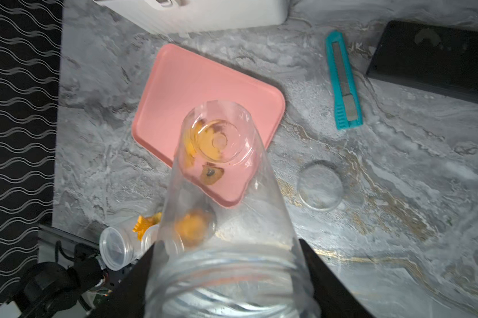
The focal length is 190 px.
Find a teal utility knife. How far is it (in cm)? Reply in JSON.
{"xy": [344, 83], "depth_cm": 29.0}
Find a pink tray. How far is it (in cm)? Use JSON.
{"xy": [202, 80], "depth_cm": 39.4}
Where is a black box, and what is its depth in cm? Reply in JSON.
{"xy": [441, 62], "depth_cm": 23.7}
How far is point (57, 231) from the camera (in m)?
0.578
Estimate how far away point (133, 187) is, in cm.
46.6
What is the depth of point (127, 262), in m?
0.315
